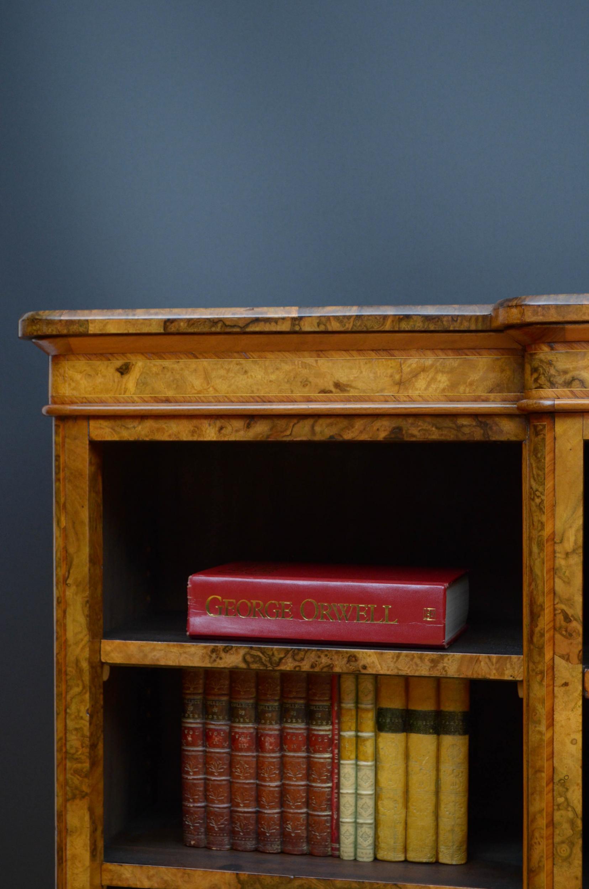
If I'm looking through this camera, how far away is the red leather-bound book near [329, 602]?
Depth: 119.7 cm.
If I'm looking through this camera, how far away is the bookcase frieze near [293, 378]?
Depth: 117.3 cm.
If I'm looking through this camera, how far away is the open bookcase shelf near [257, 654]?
Depth: 119.5 cm.
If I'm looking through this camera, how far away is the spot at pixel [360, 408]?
Depth: 116.0 cm.
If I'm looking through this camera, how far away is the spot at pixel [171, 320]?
Depth: 116.6 cm.
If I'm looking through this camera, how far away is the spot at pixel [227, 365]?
Depth: 118.2 cm.
